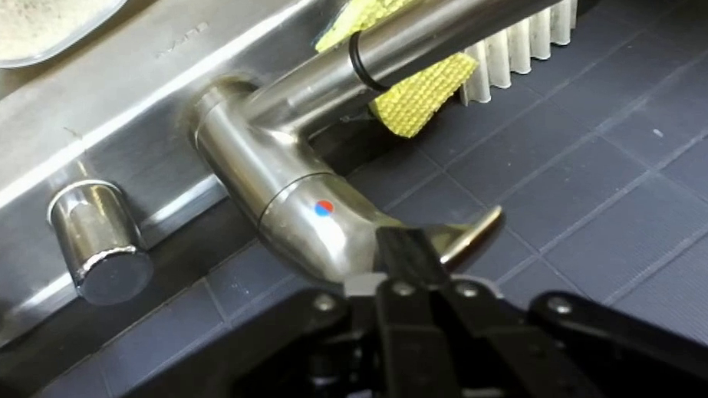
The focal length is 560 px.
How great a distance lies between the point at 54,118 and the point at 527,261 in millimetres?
311

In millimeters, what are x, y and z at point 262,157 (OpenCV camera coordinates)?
(-48, -22, 291)

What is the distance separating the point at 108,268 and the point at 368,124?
0.723 ft

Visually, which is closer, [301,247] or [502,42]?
[301,247]

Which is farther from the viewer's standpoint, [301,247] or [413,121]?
[413,121]

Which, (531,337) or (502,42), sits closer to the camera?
(531,337)

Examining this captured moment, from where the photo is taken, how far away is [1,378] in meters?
0.385

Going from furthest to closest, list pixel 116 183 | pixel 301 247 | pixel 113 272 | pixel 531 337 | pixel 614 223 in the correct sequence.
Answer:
pixel 614 223 > pixel 116 183 > pixel 113 272 > pixel 301 247 > pixel 531 337

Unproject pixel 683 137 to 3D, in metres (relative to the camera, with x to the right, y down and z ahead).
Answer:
(0.219, -0.041, 0.400)

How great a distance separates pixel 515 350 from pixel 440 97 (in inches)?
11.87

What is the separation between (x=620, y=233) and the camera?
1.217 ft

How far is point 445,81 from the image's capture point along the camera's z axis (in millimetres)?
379

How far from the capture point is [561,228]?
1.258 ft

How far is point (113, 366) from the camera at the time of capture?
0.407 meters

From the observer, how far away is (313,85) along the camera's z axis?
27.5cm

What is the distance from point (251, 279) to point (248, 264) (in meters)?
0.014

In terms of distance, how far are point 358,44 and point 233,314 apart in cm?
23.5

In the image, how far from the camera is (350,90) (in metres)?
0.267

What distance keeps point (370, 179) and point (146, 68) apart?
190 millimetres

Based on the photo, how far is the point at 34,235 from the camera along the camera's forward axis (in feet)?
1.072

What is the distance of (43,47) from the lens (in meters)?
0.343

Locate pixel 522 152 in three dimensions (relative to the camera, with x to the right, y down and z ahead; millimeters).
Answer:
(122, -34, 425)

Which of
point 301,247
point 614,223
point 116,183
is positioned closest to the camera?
point 301,247
